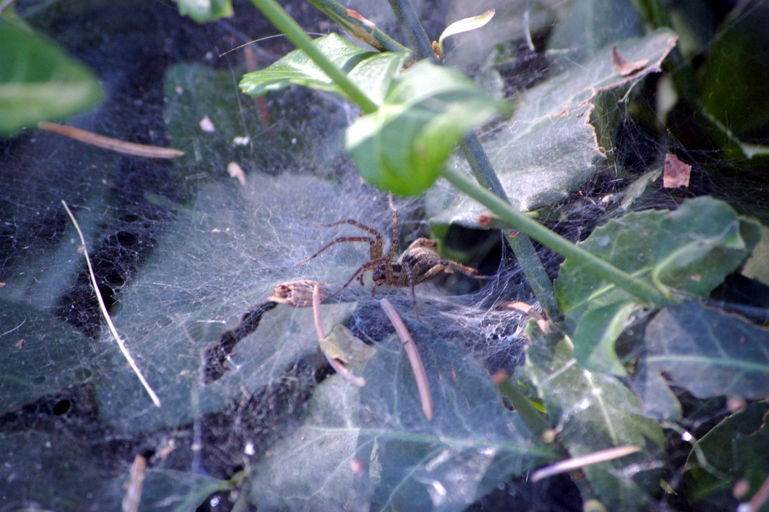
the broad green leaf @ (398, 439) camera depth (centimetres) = 8.5
